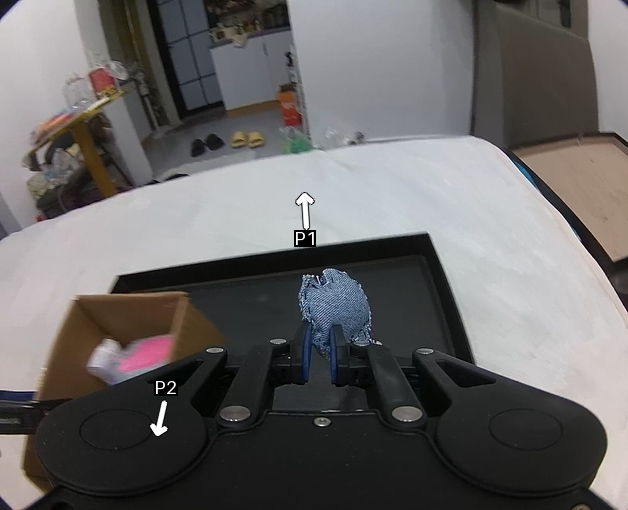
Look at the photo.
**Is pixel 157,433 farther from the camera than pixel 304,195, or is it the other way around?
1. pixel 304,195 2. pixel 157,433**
1

